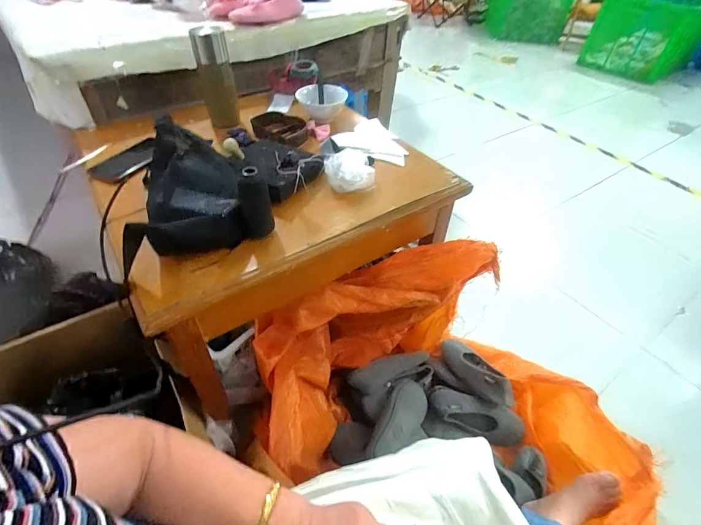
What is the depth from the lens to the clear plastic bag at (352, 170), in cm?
68.8
